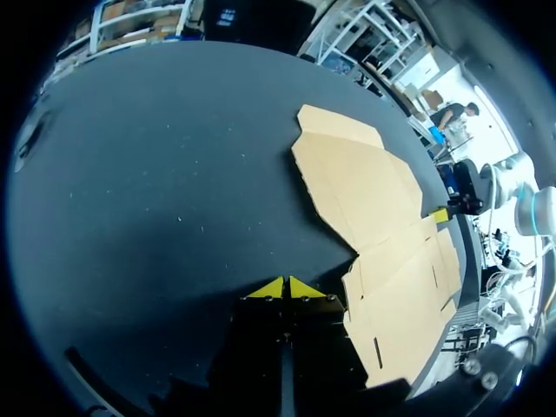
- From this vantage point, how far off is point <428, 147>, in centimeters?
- 155.1 centimeters.
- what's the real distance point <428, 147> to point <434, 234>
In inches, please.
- 81.5 inches.
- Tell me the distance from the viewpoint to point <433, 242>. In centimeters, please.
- 25.6 centimeters.
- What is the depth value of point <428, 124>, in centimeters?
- 116.3 centimeters.
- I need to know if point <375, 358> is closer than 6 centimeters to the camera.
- No.
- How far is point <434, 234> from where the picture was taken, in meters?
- 0.261 meters.
